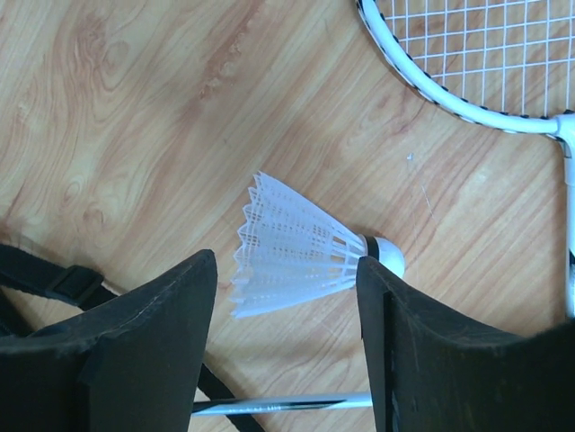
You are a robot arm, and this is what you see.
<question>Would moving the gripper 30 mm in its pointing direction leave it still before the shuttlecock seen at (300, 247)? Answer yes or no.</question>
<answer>No.</answer>
